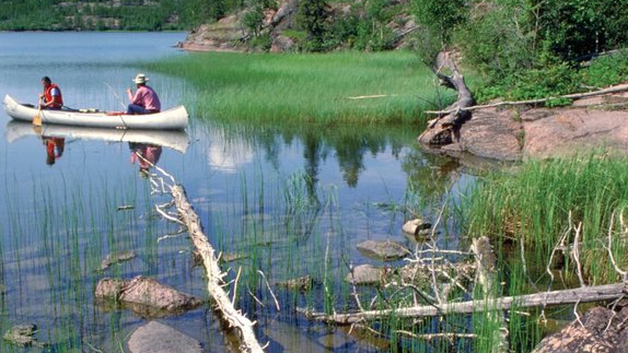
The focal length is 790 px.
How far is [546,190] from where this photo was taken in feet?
31.2

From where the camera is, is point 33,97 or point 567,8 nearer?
point 567,8

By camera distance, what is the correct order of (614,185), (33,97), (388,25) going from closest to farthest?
1. (614,185)
2. (33,97)
3. (388,25)

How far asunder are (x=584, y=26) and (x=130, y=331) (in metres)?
17.3

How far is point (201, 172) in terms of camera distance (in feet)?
48.0

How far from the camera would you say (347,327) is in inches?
281

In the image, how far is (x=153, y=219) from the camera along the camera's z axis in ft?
34.6

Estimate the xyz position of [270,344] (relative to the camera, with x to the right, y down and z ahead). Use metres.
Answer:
(-0.38, 1.48, 6.87)

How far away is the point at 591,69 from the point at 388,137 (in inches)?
199

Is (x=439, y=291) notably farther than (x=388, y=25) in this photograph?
No

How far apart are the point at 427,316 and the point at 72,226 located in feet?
17.1

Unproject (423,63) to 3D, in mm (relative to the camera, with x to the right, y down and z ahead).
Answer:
(4172, -4253, 29994)

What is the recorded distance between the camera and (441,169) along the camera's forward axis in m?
15.4

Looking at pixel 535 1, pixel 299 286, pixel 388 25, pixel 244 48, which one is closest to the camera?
pixel 299 286

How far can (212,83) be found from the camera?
27817 millimetres

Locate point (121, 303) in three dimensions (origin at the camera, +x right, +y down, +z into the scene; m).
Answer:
(-1.87, 1.24, 7.73)

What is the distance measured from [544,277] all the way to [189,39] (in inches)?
2796

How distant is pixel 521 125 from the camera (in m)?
17.1

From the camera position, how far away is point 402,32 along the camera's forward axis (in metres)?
48.6

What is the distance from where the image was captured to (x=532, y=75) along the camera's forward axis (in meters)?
19.1

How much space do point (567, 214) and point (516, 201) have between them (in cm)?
66

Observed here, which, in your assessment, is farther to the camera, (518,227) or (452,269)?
(518,227)

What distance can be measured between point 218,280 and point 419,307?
1968 mm
